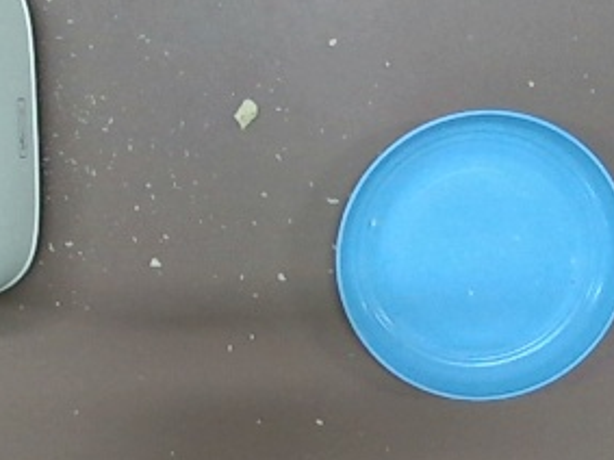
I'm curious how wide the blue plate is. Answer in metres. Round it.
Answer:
The blue plate has a width of 0.20 meters.
